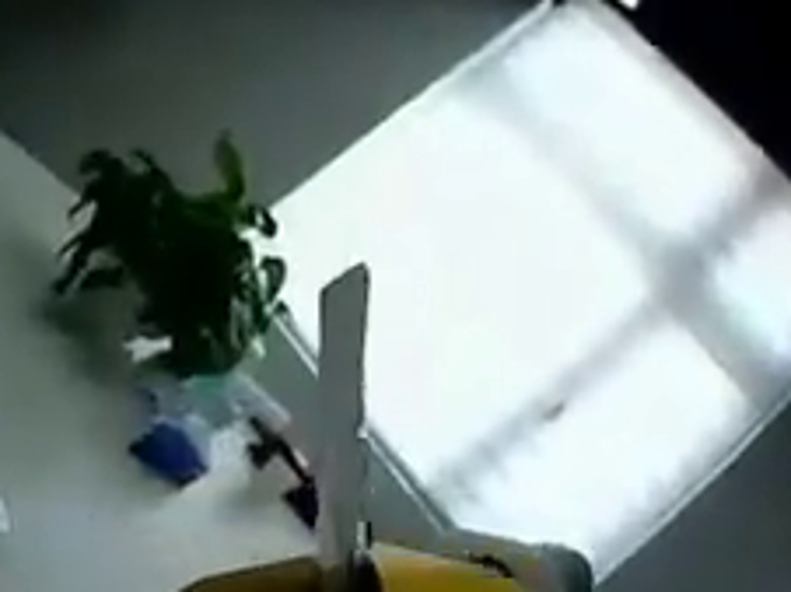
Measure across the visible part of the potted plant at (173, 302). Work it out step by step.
Real span: about 34.9 cm
Opposite edges: (154, 161), (184, 384)
Span in the image = sqrt((184 - 154)^2 + (384 - 161)^2) = 225 px
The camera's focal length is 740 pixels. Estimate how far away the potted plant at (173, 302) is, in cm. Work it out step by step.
Distance = focal length * real span / span in the image = 740 * 34.9 / 225 = 114.8 cm
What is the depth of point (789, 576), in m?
1.967
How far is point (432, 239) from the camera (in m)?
2.663
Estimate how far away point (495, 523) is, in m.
2.287
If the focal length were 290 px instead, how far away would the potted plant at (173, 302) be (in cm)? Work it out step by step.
Distance = focal length * real span / span in the image = 290 * 34.9 / 225 = 45.0 cm
